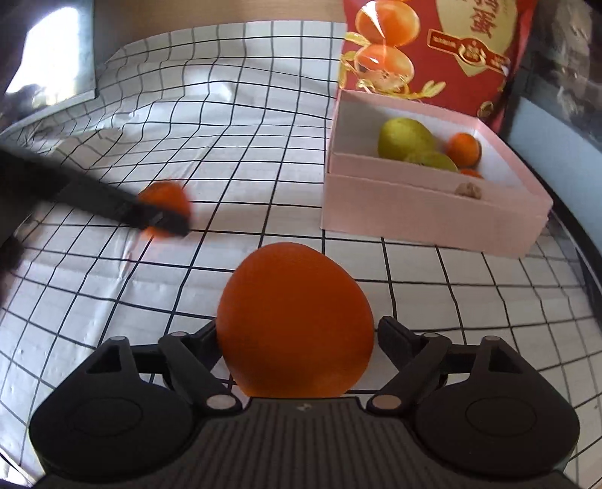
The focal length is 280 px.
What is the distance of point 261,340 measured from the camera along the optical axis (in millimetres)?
94

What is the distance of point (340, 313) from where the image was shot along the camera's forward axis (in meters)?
0.094

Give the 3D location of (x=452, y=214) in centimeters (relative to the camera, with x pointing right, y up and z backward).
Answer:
(11.4, 3.0, -19.3)

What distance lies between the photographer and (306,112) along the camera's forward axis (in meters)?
0.393

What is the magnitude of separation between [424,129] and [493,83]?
0.150 meters

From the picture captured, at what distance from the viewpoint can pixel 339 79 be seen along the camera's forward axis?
1.177 feet

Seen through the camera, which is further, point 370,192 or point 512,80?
point 512,80

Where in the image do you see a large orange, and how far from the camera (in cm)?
[295, 324], 9.2 cm

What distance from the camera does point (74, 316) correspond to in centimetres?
15.3

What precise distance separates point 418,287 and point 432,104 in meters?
0.263

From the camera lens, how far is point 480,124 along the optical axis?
29.0 centimetres

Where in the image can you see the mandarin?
(166, 195)

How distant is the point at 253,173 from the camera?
0.282 m

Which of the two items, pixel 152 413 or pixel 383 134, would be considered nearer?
pixel 152 413

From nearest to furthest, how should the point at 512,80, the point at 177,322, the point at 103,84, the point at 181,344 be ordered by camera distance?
the point at 181,344 < the point at 177,322 < the point at 512,80 < the point at 103,84

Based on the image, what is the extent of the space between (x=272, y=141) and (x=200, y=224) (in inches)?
6.74

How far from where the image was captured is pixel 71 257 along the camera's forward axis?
0.193m

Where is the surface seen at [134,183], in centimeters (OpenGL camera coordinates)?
(-19.4, 8.0, -27.3)

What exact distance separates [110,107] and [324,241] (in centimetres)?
48.7

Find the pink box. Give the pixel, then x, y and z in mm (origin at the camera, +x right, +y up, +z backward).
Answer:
(433, 211), at (98, 32, -194)
